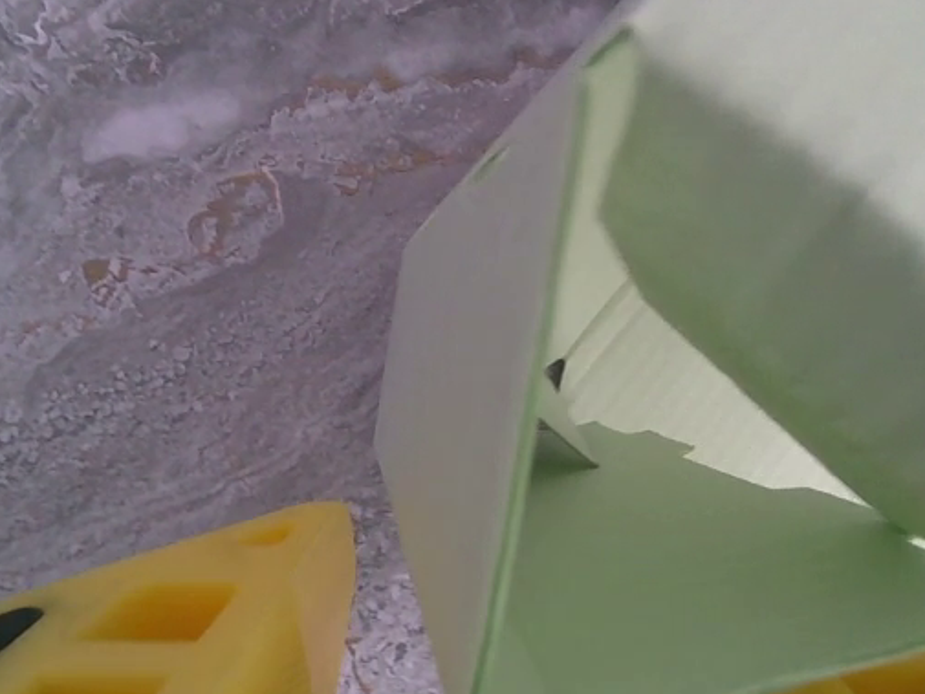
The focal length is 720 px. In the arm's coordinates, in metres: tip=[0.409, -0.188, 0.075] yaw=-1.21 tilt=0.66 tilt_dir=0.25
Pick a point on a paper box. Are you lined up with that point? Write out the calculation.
Paper box: at (777, 215)
Spot straight below the gripper: (482, 497)
Gap right in the image ≈ 0.014 m
Gap up in the image ≈ 0.029 m
Image right, in the arm's axes = (cos(yaw), sin(yaw)) = (cos(-1.21), sin(-1.21)) = (0.353, -0.936)
Image up, in the arm's axes = (-sin(yaw), cos(yaw)) = (0.936, 0.353)
Move = gap right × image right + gap up × image up = 0.014 × (0.353, -0.936) + 0.029 × (0.936, 0.353) = (0.032, -0.003) m
Target = tip + move = (0.409, -0.188) + (0.032, -0.003) = (0.441, -0.191) m
Distance to move = √(0.032² + (-0.003)²) = 0.032 m
Lined up (within 0.02 m)? 0.032 ≥ 0.02, so no
